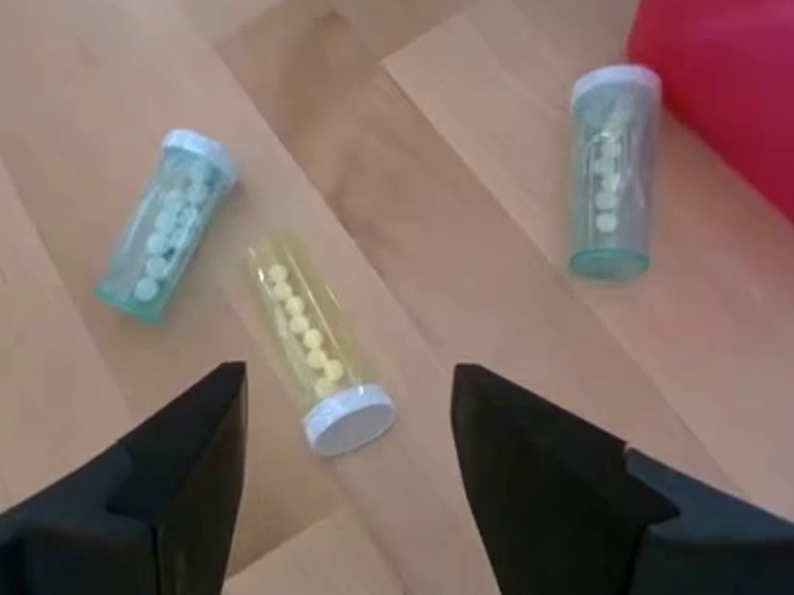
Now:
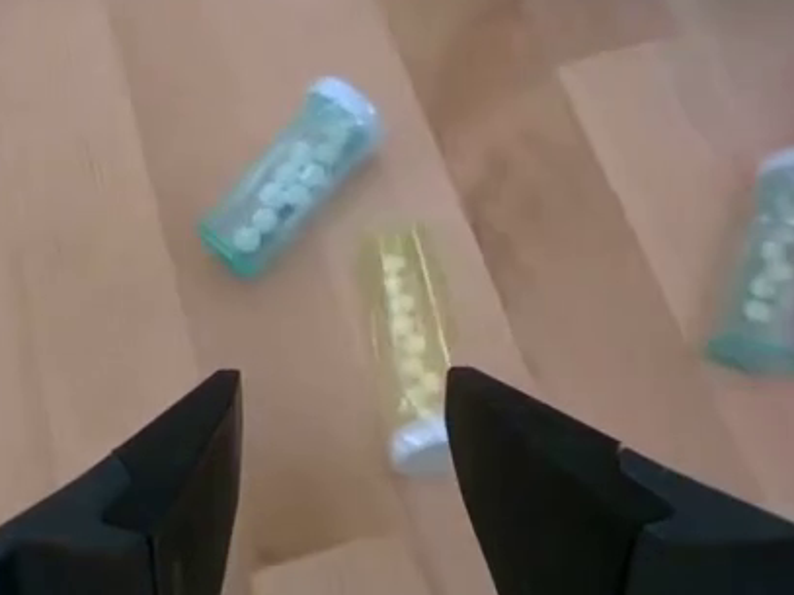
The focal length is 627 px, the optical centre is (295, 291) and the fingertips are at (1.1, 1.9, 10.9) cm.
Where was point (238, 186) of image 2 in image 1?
[120, 245]
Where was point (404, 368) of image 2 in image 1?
[308, 362]
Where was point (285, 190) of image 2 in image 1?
[169, 235]
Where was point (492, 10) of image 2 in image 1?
[314, 27]
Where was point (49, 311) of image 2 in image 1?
out of view
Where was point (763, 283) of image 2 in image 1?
[604, 196]
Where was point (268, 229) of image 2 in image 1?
[161, 274]
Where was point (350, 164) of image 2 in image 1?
[215, 198]
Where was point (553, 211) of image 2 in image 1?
[407, 186]
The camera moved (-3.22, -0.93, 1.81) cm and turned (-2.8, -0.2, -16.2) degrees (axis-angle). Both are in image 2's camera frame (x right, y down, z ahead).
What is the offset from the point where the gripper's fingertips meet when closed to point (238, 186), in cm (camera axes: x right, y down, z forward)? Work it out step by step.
In image 1: (120, 245)
Lens distortion: small
Corrected for the turn = (120, 245) rotated by (2.8, 0.2, 16.2) degrees = (145, 167)
Disparity in x = 145 - 238 = -93 px
Pixels from centre = 145 - 295 = -150 px
Depth = (focal length · move right - pixels from centre · move ahead) / disparity = (627 · (-3.22) - (-150) · 1.81) / (-93) = (-2018.94 - (-271.5)) / (-93) = -1747.44 / (-93) = 18.8 cm
Right of the camera = (x - centre x) · depth / focal length = (238 - 295) · 18.8 / 627 = -1.7 cm
Down from the camera = (y - centre y) · depth / focal length = (186 - 291) · 18.8 / 627 = -3.1 cm
From the fingertips = (right, down, depth) - fingertips = (-1.7, -3.1, 18.8) - (1.1, 1.9, 10.9) = (-2.8, -5.0, 7.9) cm
Would the fingertips close on that exact spot? no
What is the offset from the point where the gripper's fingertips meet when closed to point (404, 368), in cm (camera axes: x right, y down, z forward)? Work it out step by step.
In image 1: (308, 362)
Lens distortion: small
Corrected for the turn = (308, 362) rotated by (2.8, 0.2, 16.2) degrees = (294, 333)
Disparity in x = 294 - 404 = -110 px
Pixels from centre = 294 - 295 = -1 px
Depth = (focal length · move right - pixels from centre · move ahead) / disparity = (627 · (-3.22) - (-1) · 1.81) / (-110) = (-2018.94 - (-1.81)) / (-110) = -2017.13 / (-110) = 18.3 cm
Right of the camera = (x - centre x) · depth / focal length = (404 - 295) · 18.3 / 627 = 3.2 cm
Down from the camera = (y - centre y) · depth / focal length = (368 - 291) · 18.3 / 627 = 2.2 cm
From the fingertips = (right, down, depth) - fingertips = (3.2, 2.2, 18.3) - (1.1, 1.9, 10.9) = (2.1, 0.3, 7.4) cm
Would the fingertips close on that exact spot? no
